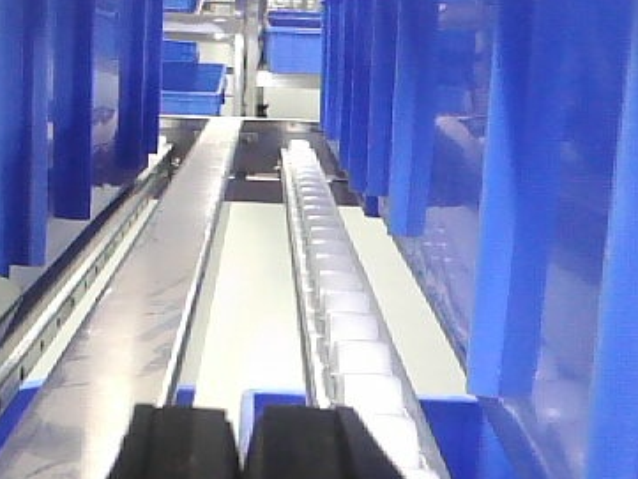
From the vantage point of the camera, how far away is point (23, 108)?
14.58 inches

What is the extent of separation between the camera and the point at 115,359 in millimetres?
337

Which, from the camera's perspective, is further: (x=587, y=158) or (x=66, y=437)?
(x=66, y=437)

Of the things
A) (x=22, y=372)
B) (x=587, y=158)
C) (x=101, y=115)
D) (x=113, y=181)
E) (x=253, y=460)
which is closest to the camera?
(x=253, y=460)

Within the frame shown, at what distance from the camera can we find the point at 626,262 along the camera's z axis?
17.7 centimetres

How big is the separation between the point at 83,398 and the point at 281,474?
22.9 cm

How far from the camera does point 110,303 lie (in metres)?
0.395

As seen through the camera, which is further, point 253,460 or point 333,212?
point 333,212

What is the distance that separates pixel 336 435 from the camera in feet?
0.325

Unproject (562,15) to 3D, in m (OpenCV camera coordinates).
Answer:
(0.064, -0.059, 0.238)

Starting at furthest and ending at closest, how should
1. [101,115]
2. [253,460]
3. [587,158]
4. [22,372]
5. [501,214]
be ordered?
[101,115]
[22,372]
[501,214]
[587,158]
[253,460]

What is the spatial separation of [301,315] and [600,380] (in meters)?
0.250

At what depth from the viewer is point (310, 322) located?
1.315 feet

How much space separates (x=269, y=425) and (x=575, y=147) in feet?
0.526

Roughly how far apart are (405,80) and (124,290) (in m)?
0.172

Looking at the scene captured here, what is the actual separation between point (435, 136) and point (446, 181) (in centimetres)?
3.0

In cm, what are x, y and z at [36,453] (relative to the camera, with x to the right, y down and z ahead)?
(-8.7, 6.6, 26.5)

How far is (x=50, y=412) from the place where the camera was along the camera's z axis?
0.957ft

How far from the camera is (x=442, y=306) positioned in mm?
428

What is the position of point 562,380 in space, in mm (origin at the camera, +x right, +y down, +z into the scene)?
(67, 39, 250)

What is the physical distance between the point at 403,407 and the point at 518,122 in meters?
0.111

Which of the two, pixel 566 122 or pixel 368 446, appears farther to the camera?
pixel 566 122

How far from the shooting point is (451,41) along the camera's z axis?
365 mm
